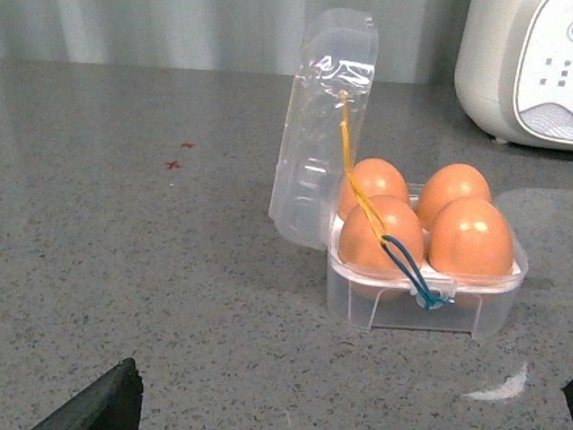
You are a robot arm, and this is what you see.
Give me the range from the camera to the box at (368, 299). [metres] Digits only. 0.256
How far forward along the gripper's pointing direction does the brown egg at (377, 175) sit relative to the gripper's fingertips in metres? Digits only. 0.197
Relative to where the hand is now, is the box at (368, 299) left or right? right
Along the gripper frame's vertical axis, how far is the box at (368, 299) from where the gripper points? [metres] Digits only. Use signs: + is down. 0.072
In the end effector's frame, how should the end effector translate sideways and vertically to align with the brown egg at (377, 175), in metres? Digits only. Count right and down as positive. 0.030, 0.030
